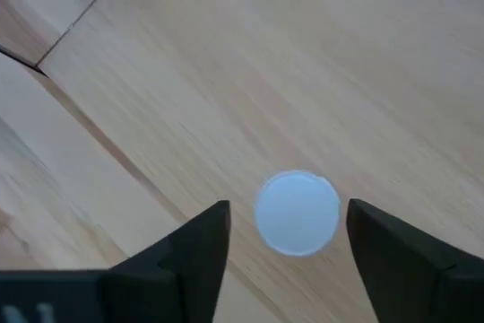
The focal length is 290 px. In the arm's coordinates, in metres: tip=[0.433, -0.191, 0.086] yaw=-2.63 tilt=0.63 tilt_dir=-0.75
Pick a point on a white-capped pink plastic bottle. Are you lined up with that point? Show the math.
White-capped pink plastic bottle: pixel (297, 213)
Going straight down, the gripper lands at: (290, 212)
Error right in the image ≈ 0.004 m
Error up in the image ≈ -0.001 m
Image right, in the arm's axes = (cos(yaw), sin(yaw)) = (cos(-2.63), sin(-2.63)) = (-0.872, -0.490)
Image up, in the arm's axes = (-sin(yaw), cos(yaw)) = (0.490, -0.872)
Move = error right × image right + error up × image up = 0.004 × (-0.872, -0.490) + (-0.001) × (0.490, -0.872) = (-0.004, -0.001) m
New position = tip + move = (0.433, -0.191) + (-0.004, -0.001) = (0.429, -0.192) m
Distance to move = √((-0.004)² + (-0.001)²) = 0.004 m
Lined up (within 0.02 m)? 0.004 < 0.02, so yes
